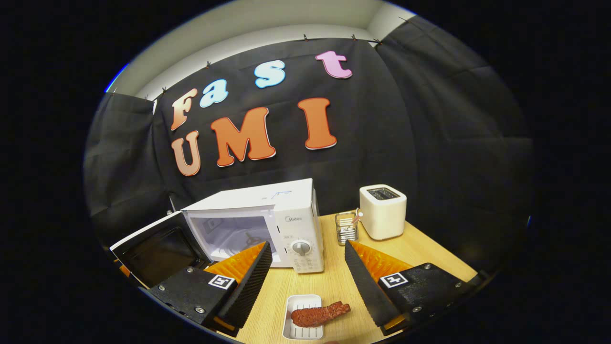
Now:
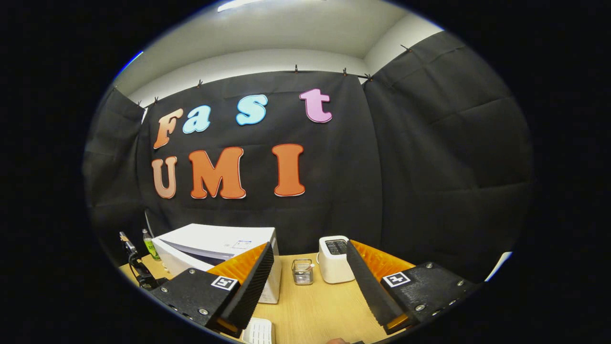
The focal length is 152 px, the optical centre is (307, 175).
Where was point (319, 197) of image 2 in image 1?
[352, 147]
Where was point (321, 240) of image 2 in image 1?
[362, 189]
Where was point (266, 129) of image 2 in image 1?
[288, 87]
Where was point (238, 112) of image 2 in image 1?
[257, 78]
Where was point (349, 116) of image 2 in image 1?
[368, 73]
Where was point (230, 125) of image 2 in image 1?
[250, 90]
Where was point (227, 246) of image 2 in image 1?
[265, 199]
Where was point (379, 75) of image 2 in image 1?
[387, 39]
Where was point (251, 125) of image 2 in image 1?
[272, 86]
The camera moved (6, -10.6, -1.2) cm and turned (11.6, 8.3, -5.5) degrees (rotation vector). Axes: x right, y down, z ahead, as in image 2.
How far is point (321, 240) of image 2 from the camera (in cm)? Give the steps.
Match in image 1: (362, 189)
Lens distortion: too large to triangulate
Estimated depth ≈ 54.0 cm
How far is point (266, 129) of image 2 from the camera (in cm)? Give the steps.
Match in image 1: (288, 87)
Lens distortion: too large to triangulate
Estimated depth ≈ 75.8 cm
